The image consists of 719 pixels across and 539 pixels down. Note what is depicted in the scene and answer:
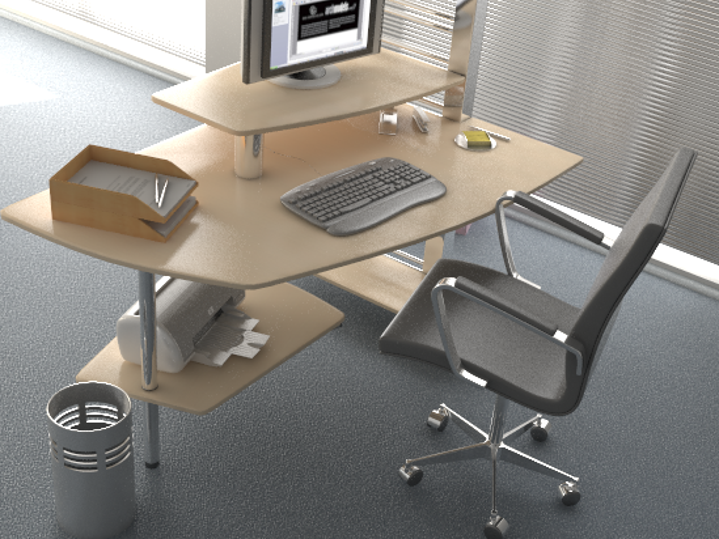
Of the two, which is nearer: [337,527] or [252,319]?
[337,527]

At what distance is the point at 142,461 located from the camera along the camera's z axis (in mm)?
3350

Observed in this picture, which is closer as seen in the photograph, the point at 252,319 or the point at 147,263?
the point at 147,263

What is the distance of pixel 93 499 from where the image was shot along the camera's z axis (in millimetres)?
2993

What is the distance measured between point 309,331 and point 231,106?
0.69 m

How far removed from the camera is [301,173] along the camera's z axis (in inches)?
133

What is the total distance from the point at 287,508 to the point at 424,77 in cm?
140

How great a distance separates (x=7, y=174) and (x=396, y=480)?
2.31 m

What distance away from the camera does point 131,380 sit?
3.22 meters

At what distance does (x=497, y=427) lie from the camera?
10.8 feet

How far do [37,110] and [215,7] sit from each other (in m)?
0.93

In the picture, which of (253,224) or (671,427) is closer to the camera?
(253,224)

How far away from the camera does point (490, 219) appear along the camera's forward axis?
4809 millimetres

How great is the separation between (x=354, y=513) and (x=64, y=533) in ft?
2.56

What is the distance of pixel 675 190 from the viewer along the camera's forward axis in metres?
2.76

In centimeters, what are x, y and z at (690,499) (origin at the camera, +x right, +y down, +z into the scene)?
(99, 68, 339)

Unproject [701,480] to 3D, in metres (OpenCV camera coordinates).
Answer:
(1.04, 0.64, 3.46)

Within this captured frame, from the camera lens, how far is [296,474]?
335 cm

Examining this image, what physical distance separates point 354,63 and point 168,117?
1.89 metres

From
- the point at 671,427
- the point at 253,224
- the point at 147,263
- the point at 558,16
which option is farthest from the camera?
the point at 558,16

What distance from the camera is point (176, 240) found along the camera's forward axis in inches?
118

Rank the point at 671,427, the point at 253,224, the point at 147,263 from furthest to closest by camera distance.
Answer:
the point at 671,427
the point at 253,224
the point at 147,263

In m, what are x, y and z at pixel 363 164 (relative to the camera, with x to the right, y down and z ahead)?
(0.01, -0.31, 3.42)
